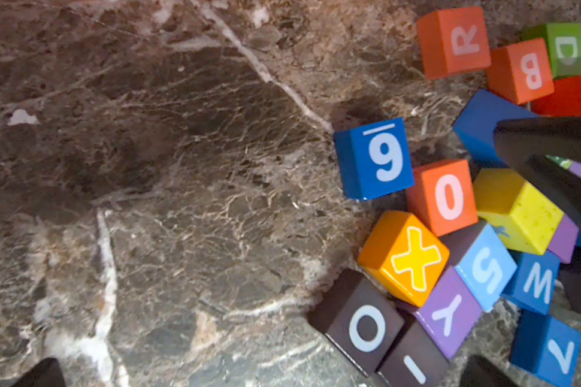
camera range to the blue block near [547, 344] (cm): 21.0
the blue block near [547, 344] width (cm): 3.4
